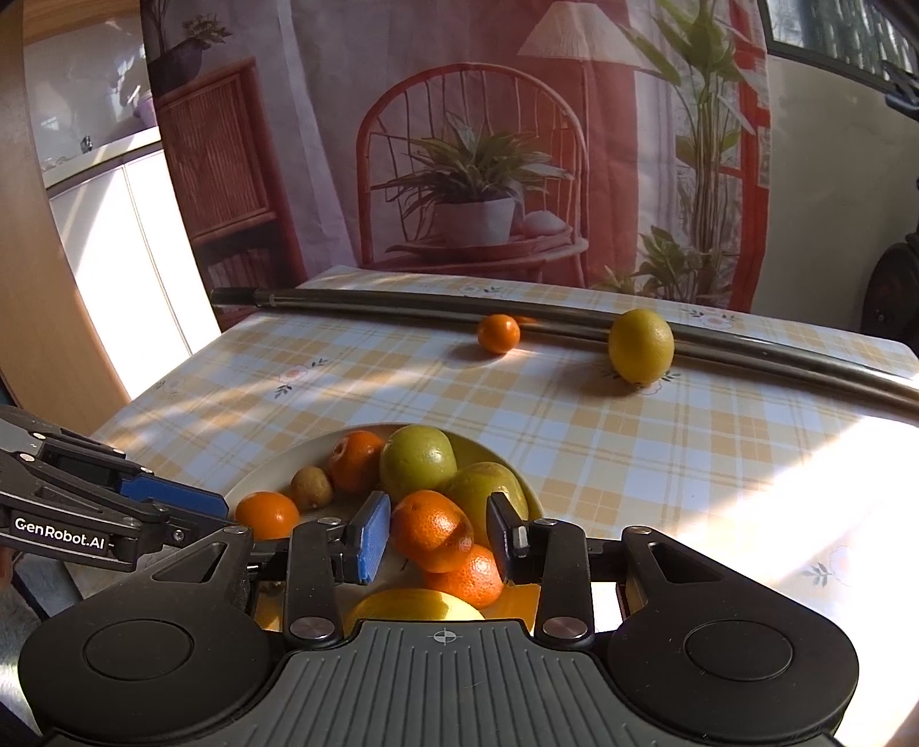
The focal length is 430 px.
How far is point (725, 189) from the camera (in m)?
0.677
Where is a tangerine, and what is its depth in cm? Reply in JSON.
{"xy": [429, 527], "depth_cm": 13.6}
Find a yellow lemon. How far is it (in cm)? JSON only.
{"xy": [639, 335], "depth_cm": 29.7}
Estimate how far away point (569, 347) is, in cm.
38.0
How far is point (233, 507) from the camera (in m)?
0.240
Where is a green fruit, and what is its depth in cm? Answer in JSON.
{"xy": [416, 457], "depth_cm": 22.5}
